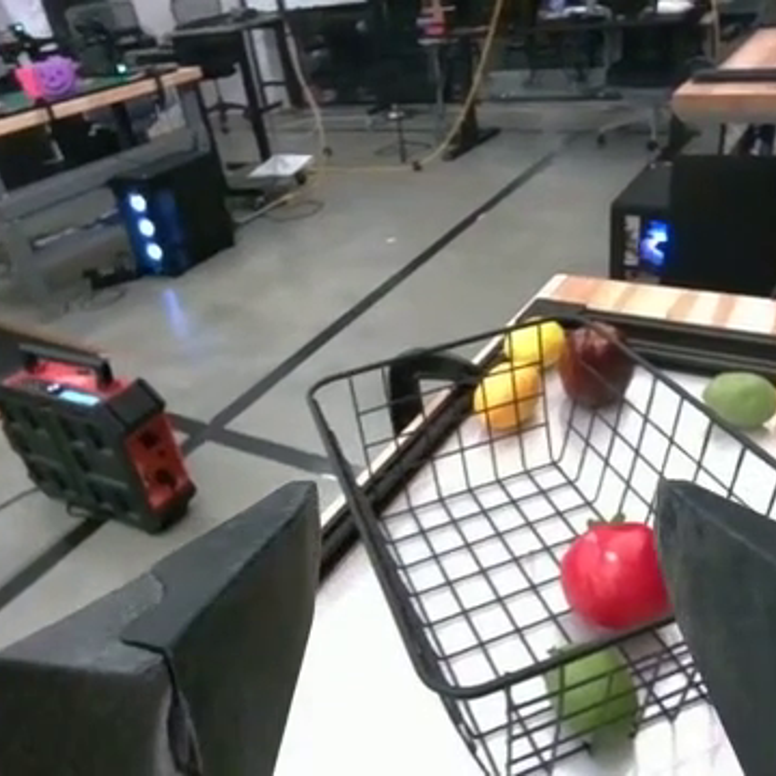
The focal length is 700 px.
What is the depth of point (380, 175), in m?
4.588
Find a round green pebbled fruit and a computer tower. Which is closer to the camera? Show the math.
Round green pebbled fruit: at (740, 395), depth: about 58.2 cm
Computer tower: at (169, 192), depth: about 331.8 cm
Depths: 58.2 < 331.8
Closer: round green pebbled fruit
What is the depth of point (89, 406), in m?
1.676
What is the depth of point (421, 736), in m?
0.397
